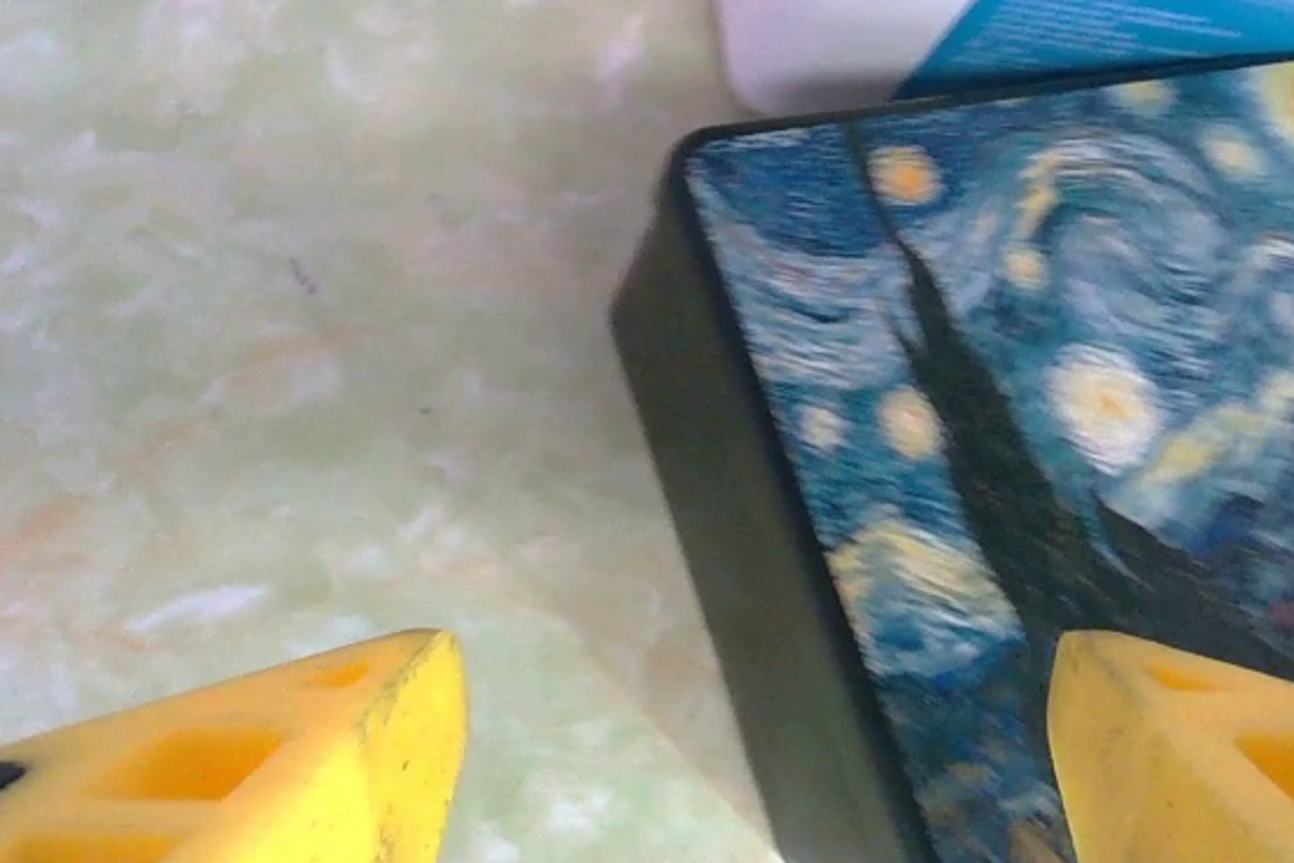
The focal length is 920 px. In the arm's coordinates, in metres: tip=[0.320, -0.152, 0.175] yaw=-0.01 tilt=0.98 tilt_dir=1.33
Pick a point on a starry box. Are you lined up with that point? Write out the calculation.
Starry box: at (1008, 369)
Where the gripper would land if lowered vertically: (550, 697)
Offset right in the picture ≈ 0.086 m
Offset up in the picture ≈ 0.070 m
Picture right, in the arm's axes = (cos(yaw), sin(yaw)) = (cos(-0.01), sin(-0.01)) = (1.000, -0.010)
Picture up, in the arm's axes = (-sin(yaw), cos(yaw)) = (0.010, 1.000)
Move = offset right × picture right + offset up × picture up = 0.086 × (1.000, -0.010) + 0.070 × (0.010, 1.000) = (0.087, 0.069) m
Goal = tip + move = (0.320, -0.152) + (0.087, 0.069) = (0.407, -0.083) m
Distance to move = √(0.087² + 0.069²) = 0.111 m
Lined up (within 0.02 m)? 0.111 ≥ 0.02, so no
